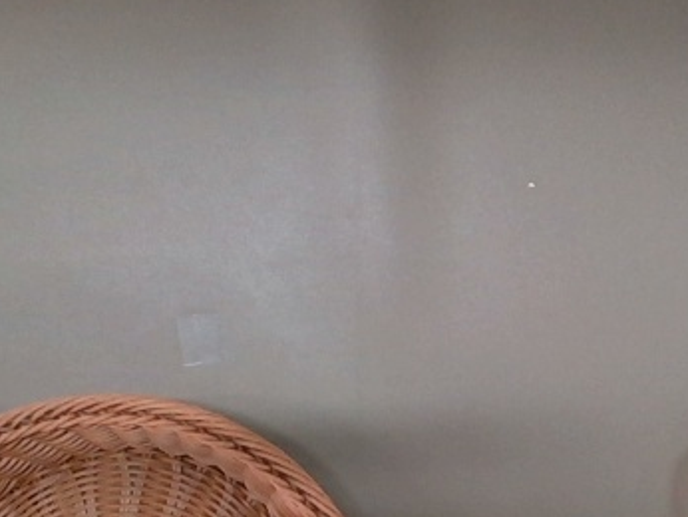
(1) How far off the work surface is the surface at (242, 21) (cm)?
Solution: The surface at (242, 21) is 0.0 cm above the work surface.
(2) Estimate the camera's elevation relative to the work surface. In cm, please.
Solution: The lens's height over the work surface is 46.8 cm.
